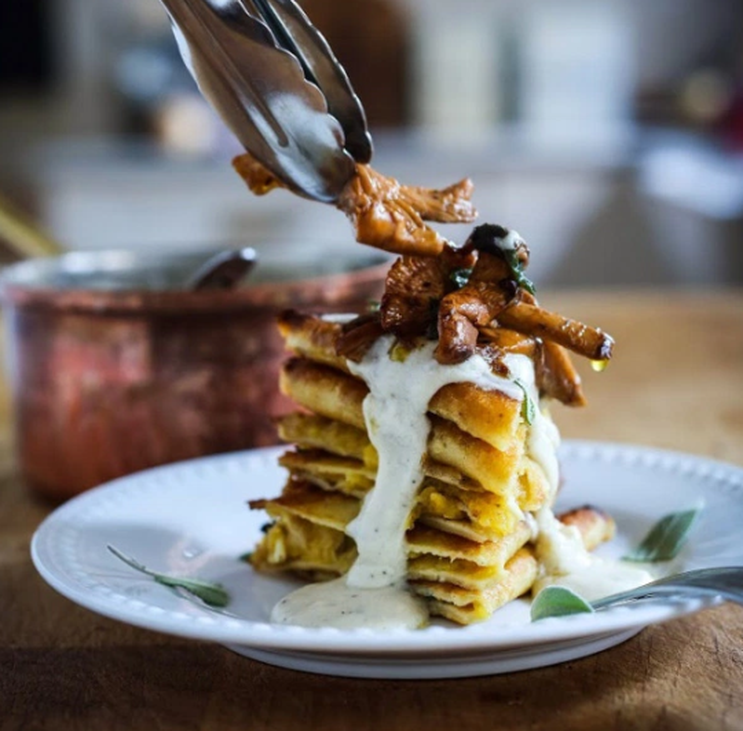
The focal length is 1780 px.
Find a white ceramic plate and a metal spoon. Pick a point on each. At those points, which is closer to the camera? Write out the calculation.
White ceramic plate: pixel (224, 530), depth ≈ 58.1 cm
Metal spoon: pixel (223, 270), depth ≈ 66.0 cm
Comparison: 58.1 < 66.0
Closer to the camera: white ceramic plate
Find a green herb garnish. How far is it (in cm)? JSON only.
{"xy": [176, 583], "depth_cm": 51.6}
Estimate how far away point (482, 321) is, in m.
0.508
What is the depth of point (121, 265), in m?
0.739
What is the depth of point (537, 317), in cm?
52.0
